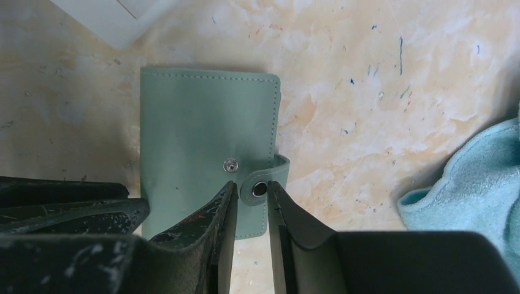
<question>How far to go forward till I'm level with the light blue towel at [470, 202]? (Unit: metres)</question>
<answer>0.016 m</answer>
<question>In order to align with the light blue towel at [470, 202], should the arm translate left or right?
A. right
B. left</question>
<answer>A. right</answer>
